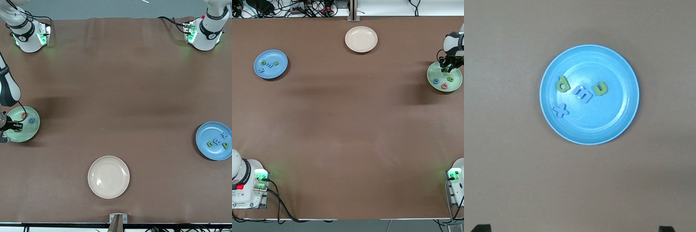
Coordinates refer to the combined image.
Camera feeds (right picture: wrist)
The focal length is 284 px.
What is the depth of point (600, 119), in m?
0.591
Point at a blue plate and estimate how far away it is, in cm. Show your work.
Pixel: (602, 121)
Opposite edges: (539, 94), (639, 94)
Size in pixels = 639 - 539 = 100 px
Physical size: about 20.2 cm
Depth = focal length * physical size / size in pixels = 284 * 20.2 / 100 = 57.4 cm
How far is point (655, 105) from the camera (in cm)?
58.9
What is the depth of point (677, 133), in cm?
59.5
